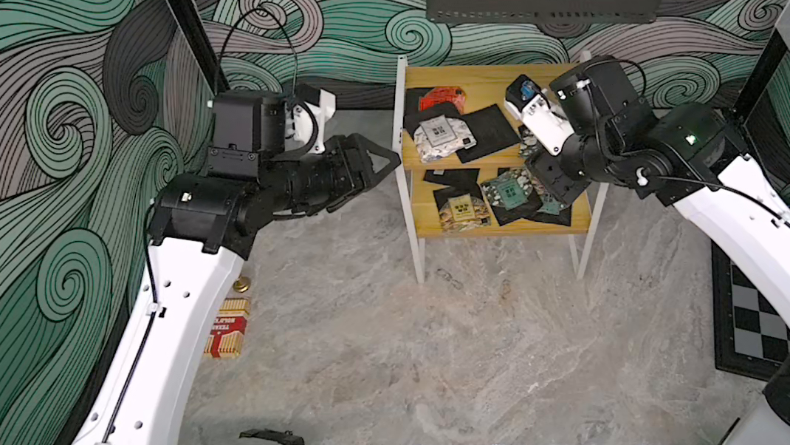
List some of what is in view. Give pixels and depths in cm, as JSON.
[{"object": "red gold card box", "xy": [227, 324], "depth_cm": 89.0}, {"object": "black barcode tea bag", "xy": [458, 185], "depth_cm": 90.1}]
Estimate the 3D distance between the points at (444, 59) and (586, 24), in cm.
31.3
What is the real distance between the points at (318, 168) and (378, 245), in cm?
45.8
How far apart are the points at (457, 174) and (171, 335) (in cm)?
55.6
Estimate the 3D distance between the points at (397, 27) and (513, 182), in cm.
45.0
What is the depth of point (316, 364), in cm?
86.8
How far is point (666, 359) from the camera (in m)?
0.874
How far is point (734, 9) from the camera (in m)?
1.082
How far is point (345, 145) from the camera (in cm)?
59.3
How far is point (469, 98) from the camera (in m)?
0.793
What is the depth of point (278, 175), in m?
0.548
